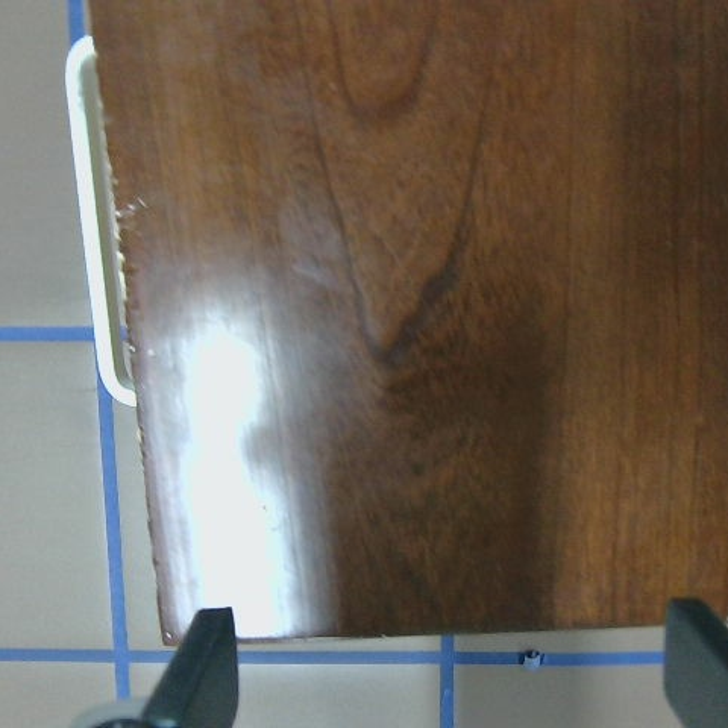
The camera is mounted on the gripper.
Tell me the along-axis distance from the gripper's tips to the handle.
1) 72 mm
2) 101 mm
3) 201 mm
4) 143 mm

3

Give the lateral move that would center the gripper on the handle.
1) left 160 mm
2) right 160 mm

1

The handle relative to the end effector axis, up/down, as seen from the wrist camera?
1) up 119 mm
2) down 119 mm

1

